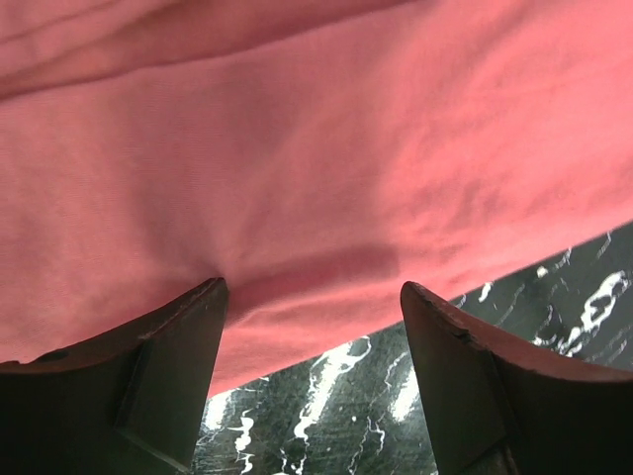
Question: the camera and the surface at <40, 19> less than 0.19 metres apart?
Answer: Yes.

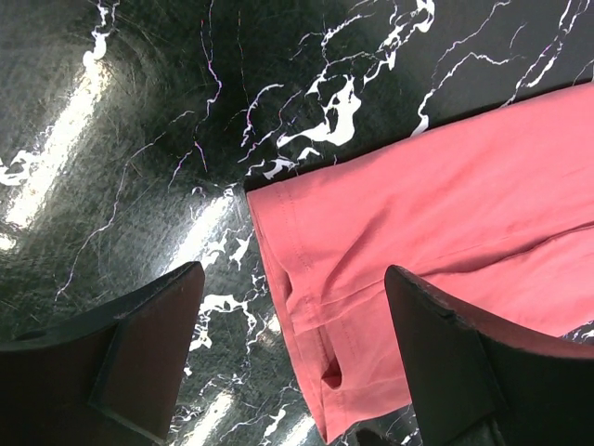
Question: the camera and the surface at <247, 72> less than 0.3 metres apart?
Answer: Yes.

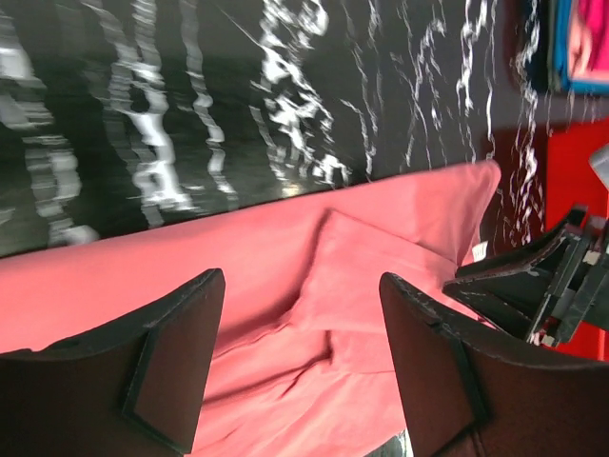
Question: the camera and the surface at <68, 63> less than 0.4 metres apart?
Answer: Yes.

